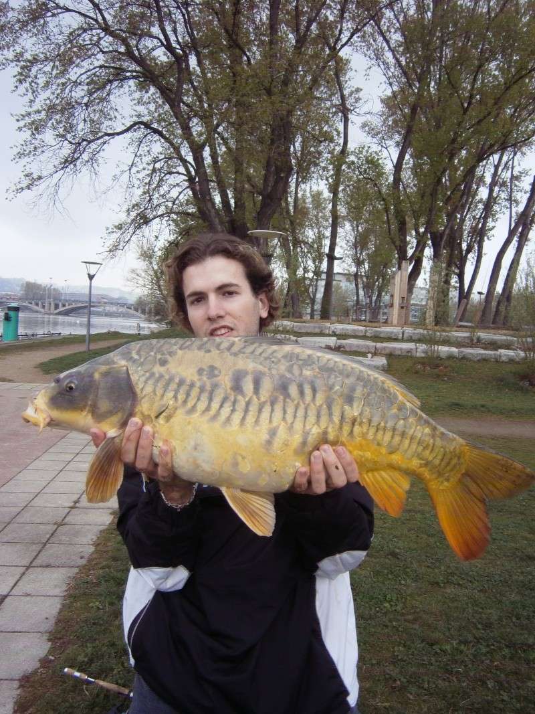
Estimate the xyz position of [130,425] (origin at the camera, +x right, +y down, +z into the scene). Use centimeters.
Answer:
(-49, 24, 191)

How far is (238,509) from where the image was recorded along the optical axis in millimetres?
1818

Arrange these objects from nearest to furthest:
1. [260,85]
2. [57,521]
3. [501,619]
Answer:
1. [501,619]
2. [57,521]
3. [260,85]

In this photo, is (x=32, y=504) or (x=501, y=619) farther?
(x=32, y=504)

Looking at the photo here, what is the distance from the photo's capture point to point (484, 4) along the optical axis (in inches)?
824

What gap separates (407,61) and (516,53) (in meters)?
5.04

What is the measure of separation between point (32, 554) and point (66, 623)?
112 centimetres

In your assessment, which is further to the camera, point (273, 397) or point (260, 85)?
point (260, 85)

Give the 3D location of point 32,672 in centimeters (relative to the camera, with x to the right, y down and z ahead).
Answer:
(-132, 177, 303)

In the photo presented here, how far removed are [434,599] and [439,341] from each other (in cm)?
1239

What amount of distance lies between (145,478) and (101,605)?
2.16 meters

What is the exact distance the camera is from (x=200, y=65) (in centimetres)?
1859

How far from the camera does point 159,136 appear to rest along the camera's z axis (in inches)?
772

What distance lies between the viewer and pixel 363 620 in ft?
12.3

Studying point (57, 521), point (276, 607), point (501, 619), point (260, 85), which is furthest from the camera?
point (260, 85)

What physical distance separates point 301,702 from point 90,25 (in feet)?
67.8

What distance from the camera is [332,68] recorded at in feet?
67.1

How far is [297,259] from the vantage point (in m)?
30.8

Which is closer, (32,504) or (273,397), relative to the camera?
(273,397)

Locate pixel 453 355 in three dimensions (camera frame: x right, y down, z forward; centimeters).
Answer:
(538, -4, 1555)

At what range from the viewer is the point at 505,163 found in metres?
30.3

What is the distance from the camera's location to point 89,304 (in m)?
20.4

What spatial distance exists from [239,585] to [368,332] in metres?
17.0
